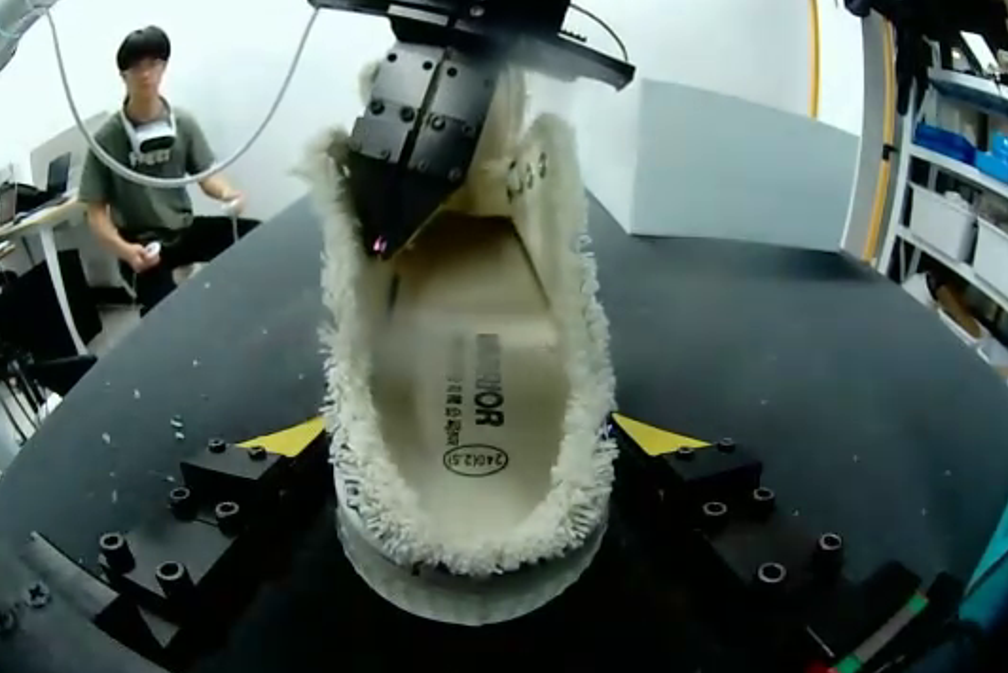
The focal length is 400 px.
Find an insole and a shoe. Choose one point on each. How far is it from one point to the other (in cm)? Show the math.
Insole: at (508, 378), depth ≈ 12.7 cm
Shoe: at (467, 410), depth ≈ 11.5 cm
Difference in the image plane ≈ 1.5 cm
Depth difference = 12.7 - 11.5 = 1.2 cm
Straight-line distance = √(difference in the image plane² + depth difference²) = √(1.5² + 1.2²) = 1.9 cm
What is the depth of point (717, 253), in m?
0.305
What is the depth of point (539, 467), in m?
0.095
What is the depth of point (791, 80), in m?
1.265
